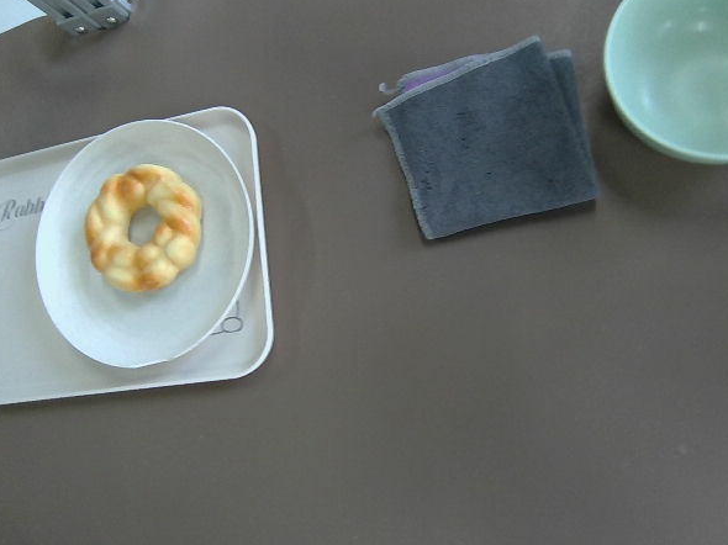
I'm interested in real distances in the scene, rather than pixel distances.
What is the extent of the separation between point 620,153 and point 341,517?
1.059 feet

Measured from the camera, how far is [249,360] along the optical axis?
1.454 ft

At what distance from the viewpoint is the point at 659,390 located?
0.366m

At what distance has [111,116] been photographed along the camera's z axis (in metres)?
0.516

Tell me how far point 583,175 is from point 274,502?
0.322 metres

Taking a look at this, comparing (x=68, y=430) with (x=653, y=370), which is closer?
(x=653, y=370)

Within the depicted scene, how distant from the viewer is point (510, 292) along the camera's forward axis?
0.399m

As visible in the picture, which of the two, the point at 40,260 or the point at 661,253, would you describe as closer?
the point at 661,253

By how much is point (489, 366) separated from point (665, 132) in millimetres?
191

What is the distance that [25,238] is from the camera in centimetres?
52.4

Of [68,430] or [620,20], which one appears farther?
[68,430]

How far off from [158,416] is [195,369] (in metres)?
0.051

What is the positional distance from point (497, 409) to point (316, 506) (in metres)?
0.150

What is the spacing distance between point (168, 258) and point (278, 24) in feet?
0.712

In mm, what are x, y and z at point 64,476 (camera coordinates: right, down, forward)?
(-250, 171, 479)

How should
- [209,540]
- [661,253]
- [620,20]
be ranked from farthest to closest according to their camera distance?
[209,540], [661,253], [620,20]

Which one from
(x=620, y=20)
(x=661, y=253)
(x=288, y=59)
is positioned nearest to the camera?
(x=620, y=20)

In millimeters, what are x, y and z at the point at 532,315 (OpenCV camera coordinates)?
(116, 29, 393)

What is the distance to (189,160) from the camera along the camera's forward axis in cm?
46.9

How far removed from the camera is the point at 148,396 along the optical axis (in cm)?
46.8

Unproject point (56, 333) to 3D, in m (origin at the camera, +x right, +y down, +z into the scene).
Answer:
(-0.268, 0.053, 0.499)

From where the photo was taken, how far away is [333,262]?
438 millimetres

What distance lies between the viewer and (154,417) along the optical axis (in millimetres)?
463
